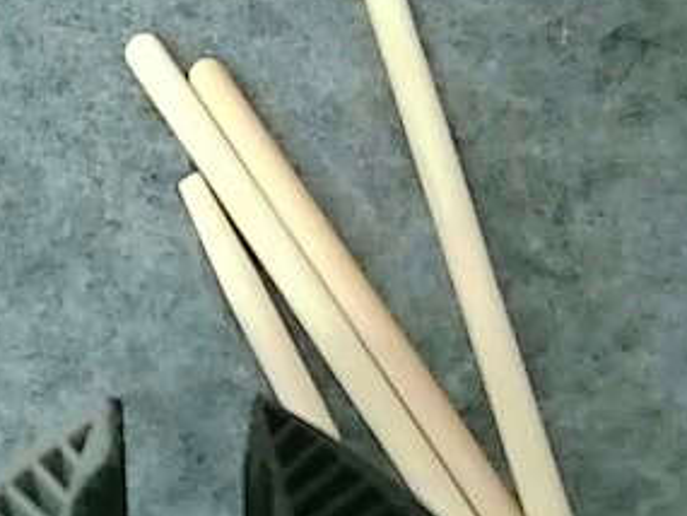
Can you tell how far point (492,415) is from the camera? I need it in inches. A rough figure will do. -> roughly 6 in
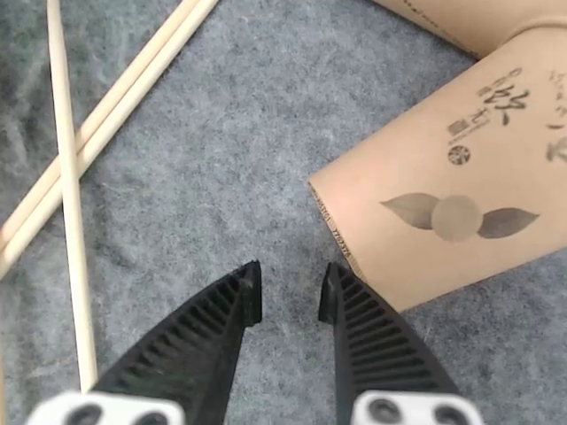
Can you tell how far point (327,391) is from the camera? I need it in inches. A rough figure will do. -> roughly 6 in
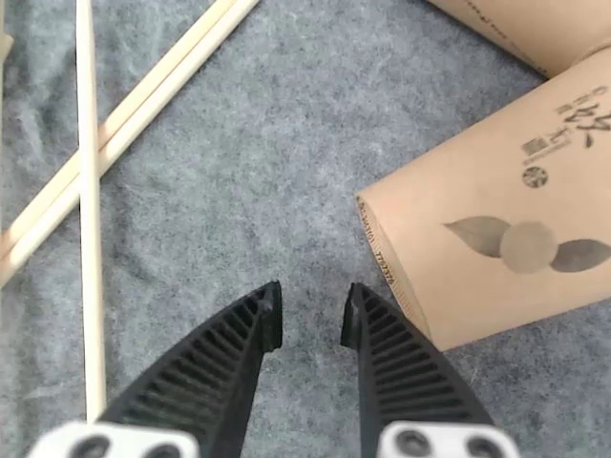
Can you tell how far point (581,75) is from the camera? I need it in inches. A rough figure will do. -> roughly 5 in
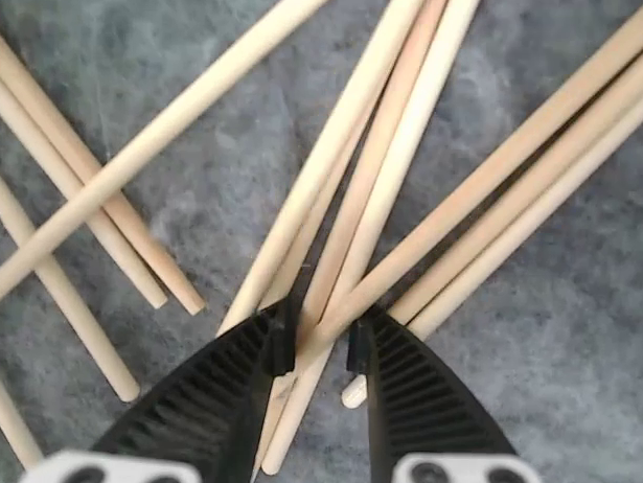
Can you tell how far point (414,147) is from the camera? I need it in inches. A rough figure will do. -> roughly 4 in
